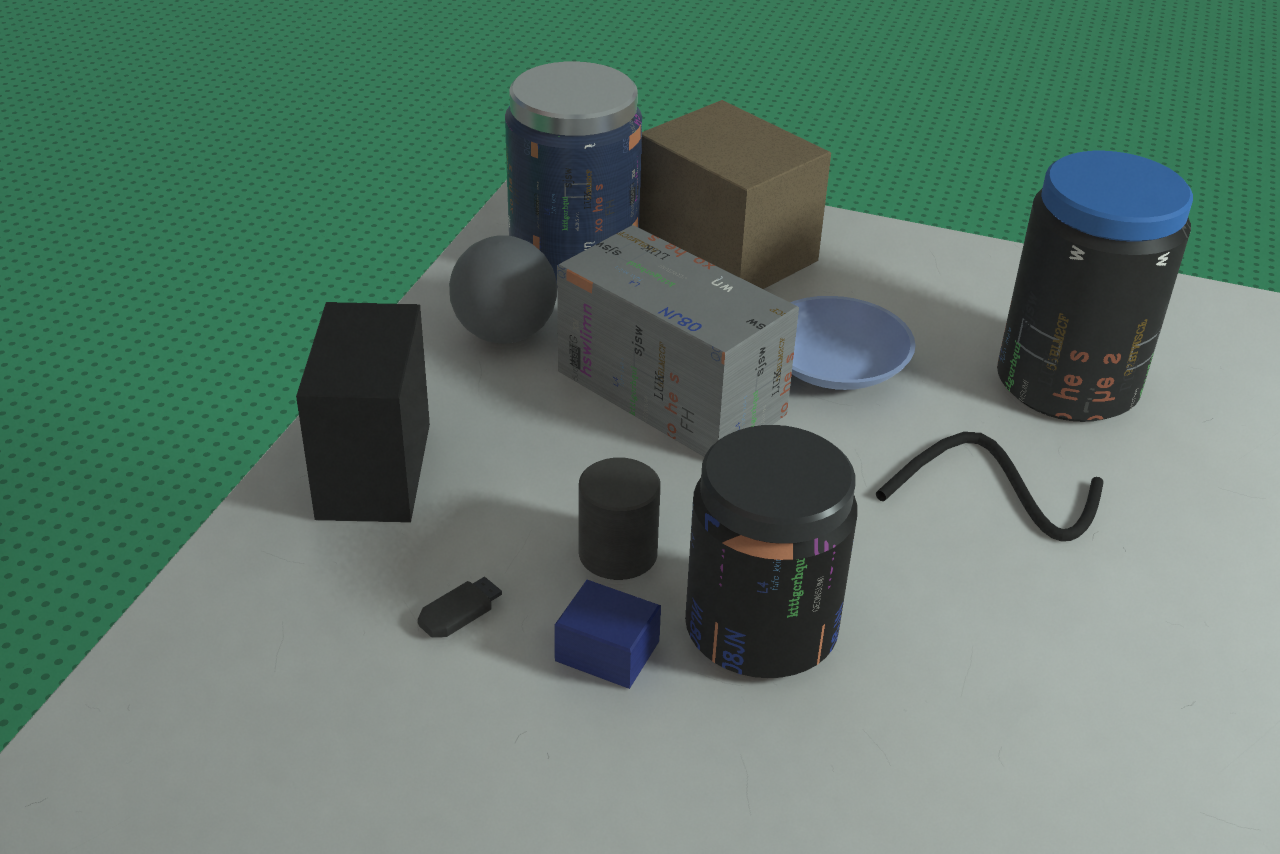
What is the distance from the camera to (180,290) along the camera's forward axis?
2.50 metres

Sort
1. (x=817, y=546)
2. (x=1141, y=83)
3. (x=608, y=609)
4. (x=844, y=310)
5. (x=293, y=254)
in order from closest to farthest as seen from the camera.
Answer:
(x=817, y=546) < (x=608, y=609) < (x=844, y=310) < (x=293, y=254) < (x=1141, y=83)

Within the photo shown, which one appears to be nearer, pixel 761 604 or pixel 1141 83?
pixel 761 604

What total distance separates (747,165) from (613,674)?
1.249 ft

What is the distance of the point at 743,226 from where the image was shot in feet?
3.02

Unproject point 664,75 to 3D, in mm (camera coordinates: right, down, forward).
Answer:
(54, -781, 3231)

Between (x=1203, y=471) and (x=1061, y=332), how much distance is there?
11.4cm

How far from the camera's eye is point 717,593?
671 millimetres

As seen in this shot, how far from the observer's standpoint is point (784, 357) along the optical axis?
82.8 centimetres

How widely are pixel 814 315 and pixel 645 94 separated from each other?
2324 mm

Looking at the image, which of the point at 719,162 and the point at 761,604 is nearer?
the point at 761,604

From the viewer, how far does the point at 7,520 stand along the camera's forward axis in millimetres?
2037

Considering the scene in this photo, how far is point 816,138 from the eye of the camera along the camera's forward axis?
118.61 inches

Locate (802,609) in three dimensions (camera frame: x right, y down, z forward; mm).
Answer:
(74, 84, 666)

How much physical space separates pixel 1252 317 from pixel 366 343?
0.58 m

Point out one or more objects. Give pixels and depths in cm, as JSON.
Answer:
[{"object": "plug", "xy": [458, 608], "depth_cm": 71.9}, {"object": "jar", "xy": [1094, 284], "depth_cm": 80.1}]

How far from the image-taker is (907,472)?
814 millimetres

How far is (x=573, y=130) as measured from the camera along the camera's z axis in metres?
0.89
